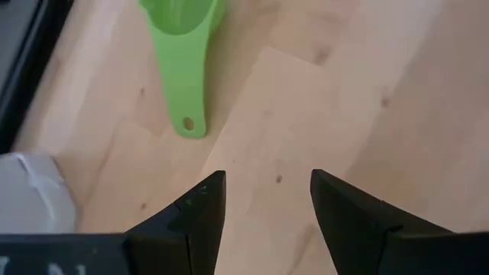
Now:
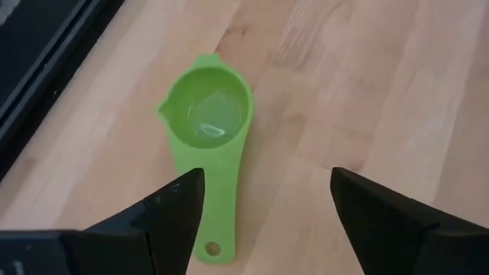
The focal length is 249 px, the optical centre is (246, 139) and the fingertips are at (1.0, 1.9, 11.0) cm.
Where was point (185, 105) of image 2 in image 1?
out of view
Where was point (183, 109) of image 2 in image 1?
[166, 0]
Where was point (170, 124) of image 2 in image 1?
[150, 13]
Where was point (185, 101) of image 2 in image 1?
out of view
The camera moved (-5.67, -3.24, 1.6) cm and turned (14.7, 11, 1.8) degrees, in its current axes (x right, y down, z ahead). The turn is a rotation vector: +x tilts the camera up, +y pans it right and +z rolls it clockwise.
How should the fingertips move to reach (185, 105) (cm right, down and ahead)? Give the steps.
Same point in image 1: out of view, so can't triangulate
Depth ≈ 16.9 cm
Right of the camera = (x - centre x) · depth / focal length = (185 - 246) · 16.9 / 249 = -4.1 cm
Down from the camera = (y - centre y) · depth / focal length = (105 - 139) · 16.9 / 249 = -2.3 cm
Offset = (right, down, depth) - fingertips = (-4.1, -2.3, 16.9) - (1.0, 1.9, 11.0) = (-5.1, -4.2, 5.9) cm
If I closed now, would that point be between the fingertips? no
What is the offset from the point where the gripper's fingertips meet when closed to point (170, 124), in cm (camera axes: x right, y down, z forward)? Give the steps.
Same point in image 1: (150, 13)
Lens distortion: small
Without the rotation = (150, 13) rotated by (-14.7, -11, -1.8) degrees = (99, 81)
Parallax in x = 99 - 170 = -71 px
Pixels from centre = 99 - 246 = -147 px
Depth = (focal length · move right - pixels from centre · move ahead) / parallax = (249 · (-5.67) - (-147) · 1.6) / (-71) = (-1411.83 - (-235.2)) / (-71) = -1176.63 / (-71) = 16.6 cm
Right of the camera = (x - centre x) · depth / focal length = (170 - 246) · 16.6 / 249 = -5.1 cm
Down from the camera = (y - centre y) · depth / focal length = (124 - 139) · 16.6 / 249 = -1.0 cm
Offset = (right, down, depth) - fingertips = (-5.1, -1.0, 16.6) - (1.0, 1.9, 11.0) = (-6.1, -2.9, 5.6) cm
If I closed now, would that point be between the fingertips? no
